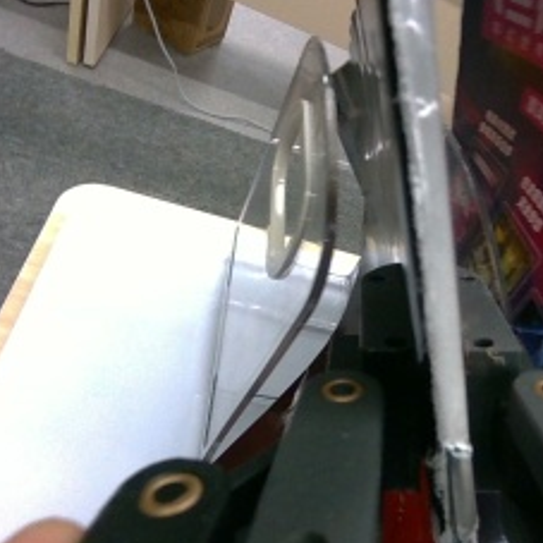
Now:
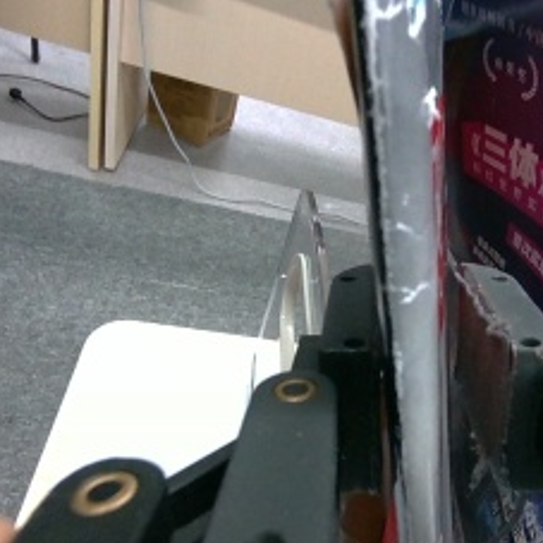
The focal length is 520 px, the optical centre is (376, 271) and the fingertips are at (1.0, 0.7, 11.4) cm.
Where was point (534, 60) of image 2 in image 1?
out of view
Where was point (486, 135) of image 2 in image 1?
out of view
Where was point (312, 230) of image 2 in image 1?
[317, 80]
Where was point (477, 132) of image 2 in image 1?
out of view
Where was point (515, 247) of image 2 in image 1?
[529, 113]
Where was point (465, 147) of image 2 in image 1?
[486, 4]
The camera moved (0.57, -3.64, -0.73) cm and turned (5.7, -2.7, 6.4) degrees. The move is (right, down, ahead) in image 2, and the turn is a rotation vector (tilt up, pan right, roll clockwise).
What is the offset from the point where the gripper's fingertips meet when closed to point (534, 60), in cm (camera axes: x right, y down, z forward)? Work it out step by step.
In image 1: out of view, so can't triangulate
Depth by eye: about 15.6 cm
Right of the camera = (x - centre x) * depth / focal length = (534 - 376) * 15.6 / 520 = 4.7 cm
Down from the camera = (y - centre y) * depth / focal length = (60 - 271) * 15.6 / 520 = -6.3 cm
Offset = (right, down, depth) - fingertips = (4.7, -6.3, 15.6) - (1.0, 0.7, 11.4) = (3.7, -7.0, 4.2) cm
Between the fingers? no
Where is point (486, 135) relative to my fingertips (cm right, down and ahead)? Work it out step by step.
In image 1: out of view, so can't triangulate
Depth by eye: about 19.7 cm
Right of the camera = (x - centre x) * depth / focal length = (486 - 376) * 19.7 / 520 = 4.2 cm
Down from the camera = (y - centre y) * depth / focal length = (135 - 271) * 19.7 / 520 = -5.2 cm
Offset = (right, down, depth) - fingertips = (4.2, -5.2, 19.7) - (1.0, 0.7, 11.4) = (3.2, -5.9, 8.3) cm
Between the fingers? no
